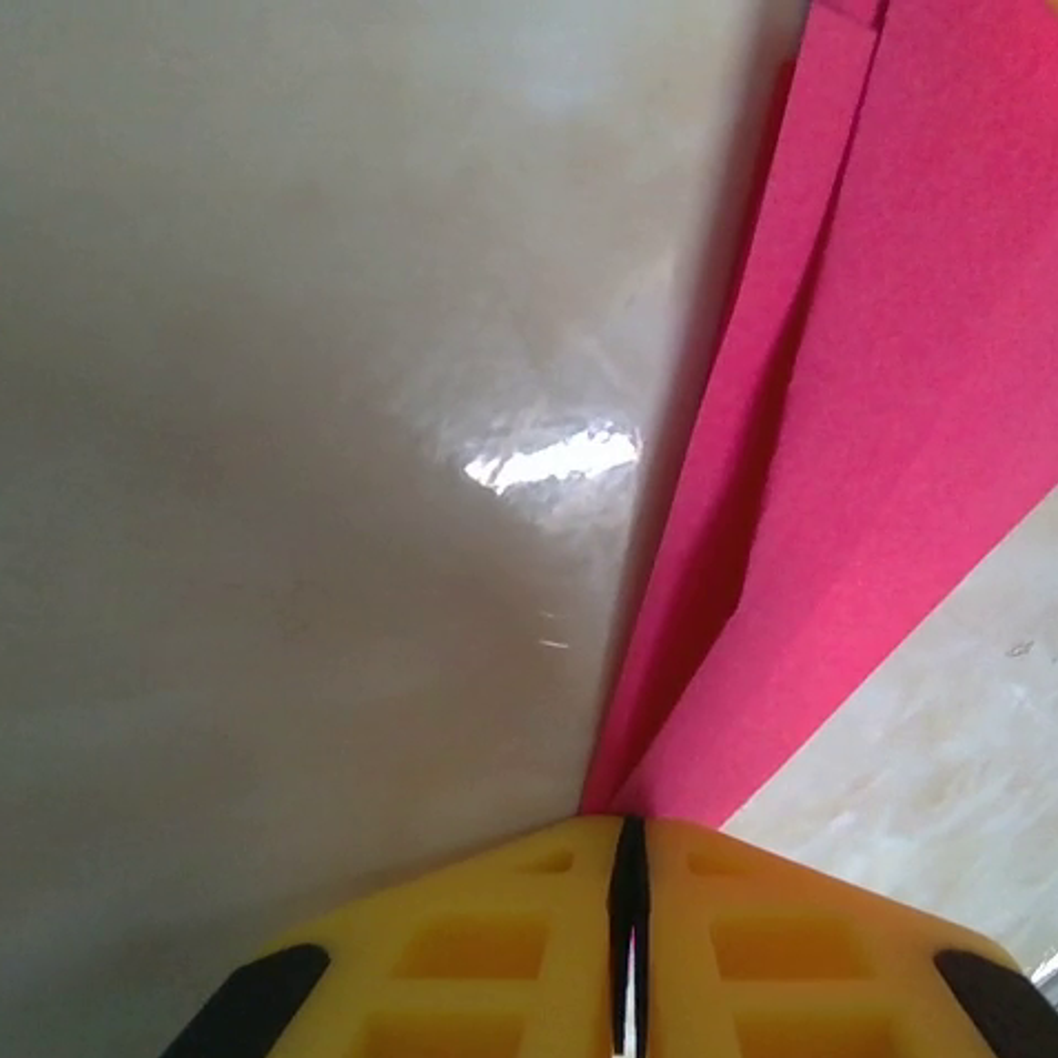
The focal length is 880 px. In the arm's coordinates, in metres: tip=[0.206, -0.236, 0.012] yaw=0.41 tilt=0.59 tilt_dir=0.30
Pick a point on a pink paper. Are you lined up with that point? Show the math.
Pink paper: at (1028, 260)
Spot straight below the gripper: (621, 849)
Error right in the picture ≈ 0.045 m
Error up in the picture ≈ 0.058 m
Picture right, in the arm's axes = (cos(yaw), sin(yaw)) = (cos(0.41), sin(0.41)) = (0.917, 0.399)
Picture up, in the arm's axes = (-sin(yaw), cos(yaw)) = (-0.399, 0.917)
Move = error right × picture right + error up × picture up = 0.045 × (0.917, 0.399) + 0.058 × (-0.399, 0.917) = (0.018, 0.071) m
Goal = tip + move = (0.206, -0.236) + (0.018, 0.071) = (0.224, -0.165) m
Distance to move = √(0.018² + 0.071²) = 0.073 m
Lined up (within 0.02 m)? 0.073 ≥ 0.02, so no
